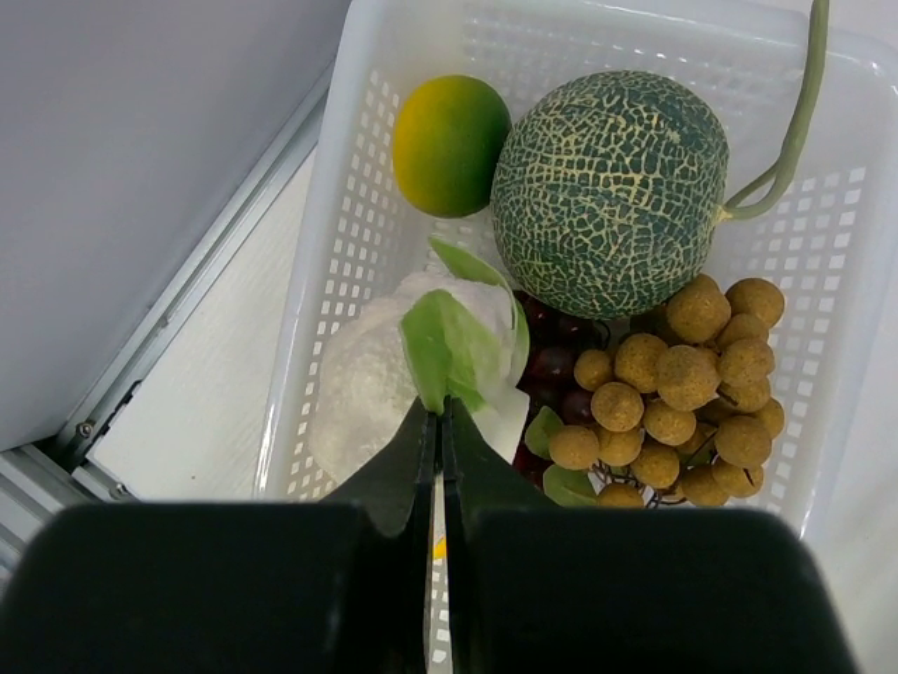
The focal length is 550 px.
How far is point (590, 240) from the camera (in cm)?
23.2
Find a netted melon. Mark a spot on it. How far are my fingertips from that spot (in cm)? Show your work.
Where the fingertips would meet: at (444, 413), depth: about 14.9 cm
Netted melon: at (609, 181), depth: about 22.2 cm
Ahead = object depth - fingertip depth = 22.2 - 14.9 = 7.3 cm
Right of the fingertips: about 6.7 cm
Down from the fingertips: about -8.5 cm
Total distance = sqrt(ahead^2 + right^2 + down^2) = sqrt(7.3^2 + 6.7^2 + (-8.5)^2) = 13.1 cm
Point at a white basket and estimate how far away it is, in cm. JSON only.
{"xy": [824, 245], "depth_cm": 26.3}
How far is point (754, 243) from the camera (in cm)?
30.9
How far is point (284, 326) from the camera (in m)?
0.258
